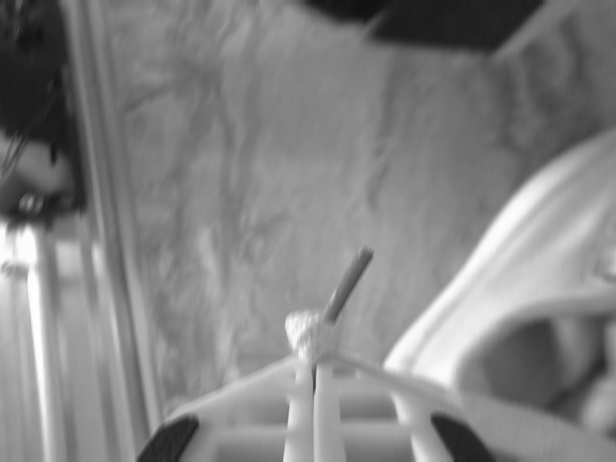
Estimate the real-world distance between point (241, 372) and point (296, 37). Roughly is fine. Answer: approx. 243 mm
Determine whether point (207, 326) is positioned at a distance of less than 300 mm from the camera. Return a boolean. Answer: true
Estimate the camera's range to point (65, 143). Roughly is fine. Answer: approx. 289 mm
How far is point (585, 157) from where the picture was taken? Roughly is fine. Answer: approx. 199 mm
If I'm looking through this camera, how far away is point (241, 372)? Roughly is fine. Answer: approx. 243 mm
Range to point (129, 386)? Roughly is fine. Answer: approx. 252 mm
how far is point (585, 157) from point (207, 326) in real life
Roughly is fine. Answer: approx. 245 mm
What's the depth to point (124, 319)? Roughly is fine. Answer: approx. 262 mm
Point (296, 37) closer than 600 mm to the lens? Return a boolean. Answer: true
